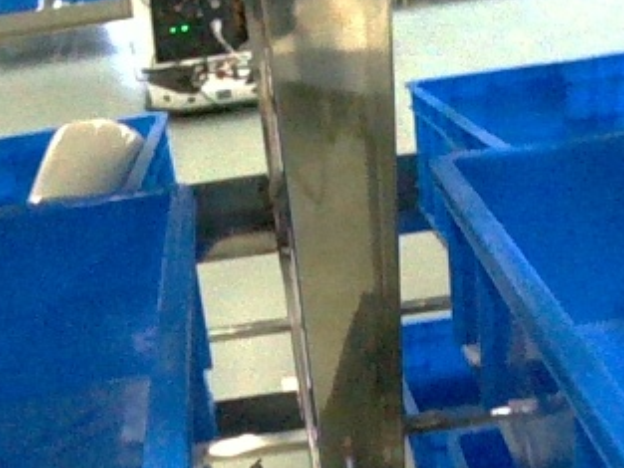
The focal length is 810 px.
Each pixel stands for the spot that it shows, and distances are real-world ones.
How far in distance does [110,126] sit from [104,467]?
1.726 ft

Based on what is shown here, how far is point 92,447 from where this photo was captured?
2.032 ft

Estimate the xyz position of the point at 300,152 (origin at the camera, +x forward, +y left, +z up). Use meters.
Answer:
(0.261, 0.004, 0.025)

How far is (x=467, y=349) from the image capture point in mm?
673

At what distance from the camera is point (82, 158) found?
0.963 metres

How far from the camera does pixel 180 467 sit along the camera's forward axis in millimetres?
320

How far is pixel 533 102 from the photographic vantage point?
1097 millimetres

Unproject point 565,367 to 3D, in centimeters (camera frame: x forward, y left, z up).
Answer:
(35.9, -11.4, -6.0)

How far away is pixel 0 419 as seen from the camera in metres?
0.673

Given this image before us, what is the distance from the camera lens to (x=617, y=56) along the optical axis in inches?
43.17

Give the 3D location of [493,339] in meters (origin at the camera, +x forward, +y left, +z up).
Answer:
(0.564, -0.127, -0.075)

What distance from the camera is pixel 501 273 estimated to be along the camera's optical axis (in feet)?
1.506

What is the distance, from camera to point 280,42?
24.5cm

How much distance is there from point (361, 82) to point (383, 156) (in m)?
0.026
